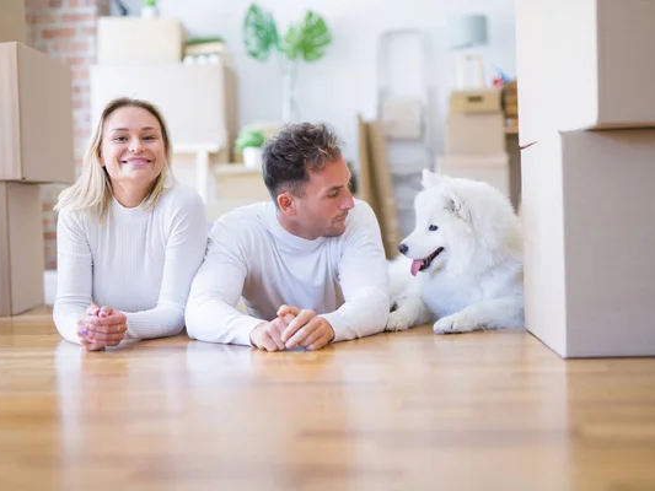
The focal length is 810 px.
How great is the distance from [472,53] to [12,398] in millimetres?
4731

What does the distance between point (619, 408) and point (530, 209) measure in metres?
0.82

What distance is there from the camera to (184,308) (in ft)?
7.27

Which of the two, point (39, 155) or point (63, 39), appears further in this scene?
point (63, 39)

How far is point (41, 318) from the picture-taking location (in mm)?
2812

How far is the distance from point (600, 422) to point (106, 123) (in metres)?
1.61

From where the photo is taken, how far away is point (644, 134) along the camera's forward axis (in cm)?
174

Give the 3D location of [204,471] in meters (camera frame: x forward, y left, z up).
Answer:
(1.07, 0.16, -0.30)

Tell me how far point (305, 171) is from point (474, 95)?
11.0 ft

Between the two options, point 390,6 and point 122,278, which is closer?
point 122,278

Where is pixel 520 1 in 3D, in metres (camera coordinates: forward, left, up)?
(2.16, -0.52, 0.65)

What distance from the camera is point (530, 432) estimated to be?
3.98ft

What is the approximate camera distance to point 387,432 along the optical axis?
1.23 metres

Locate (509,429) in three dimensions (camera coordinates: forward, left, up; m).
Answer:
(1.23, -0.28, -0.28)

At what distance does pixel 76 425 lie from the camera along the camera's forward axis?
1319 mm

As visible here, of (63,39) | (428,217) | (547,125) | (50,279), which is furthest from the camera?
(63,39)

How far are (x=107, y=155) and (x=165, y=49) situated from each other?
317 centimetres

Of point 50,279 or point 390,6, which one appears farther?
point 390,6

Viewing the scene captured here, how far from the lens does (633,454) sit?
1.09 metres

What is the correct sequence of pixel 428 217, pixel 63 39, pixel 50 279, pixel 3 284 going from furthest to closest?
pixel 63 39 > pixel 50 279 > pixel 3 284 > pixel 428 217

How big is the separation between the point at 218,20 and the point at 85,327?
4.21 meters

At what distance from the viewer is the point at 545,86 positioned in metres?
1.98

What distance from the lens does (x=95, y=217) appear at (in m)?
2.23
